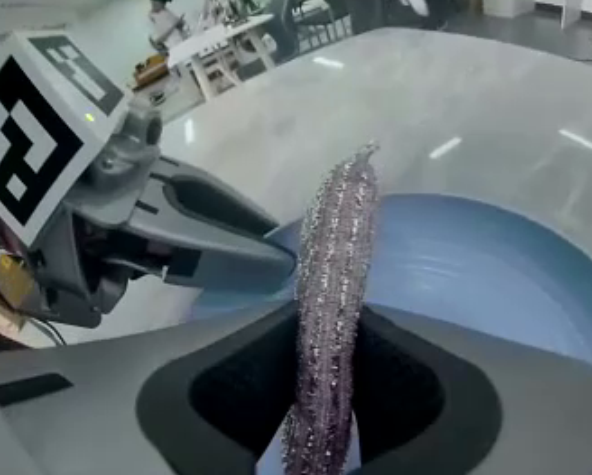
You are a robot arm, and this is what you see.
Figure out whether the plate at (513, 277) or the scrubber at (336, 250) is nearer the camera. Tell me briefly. The scrubber is the nearer one.
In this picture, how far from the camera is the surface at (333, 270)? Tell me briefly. Its depth is about 0.10 meters.
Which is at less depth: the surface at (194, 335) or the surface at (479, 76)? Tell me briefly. Going with the surface at (194, 335).
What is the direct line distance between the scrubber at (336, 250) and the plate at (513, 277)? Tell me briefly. About 0.12 meters, straight-line.
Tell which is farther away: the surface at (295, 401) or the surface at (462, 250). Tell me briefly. The surface at (462, 250) is deeper.
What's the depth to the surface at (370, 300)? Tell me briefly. I'd estimate 0.17 meters.
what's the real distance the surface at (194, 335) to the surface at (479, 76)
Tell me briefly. The distance is about 0.40 meters.
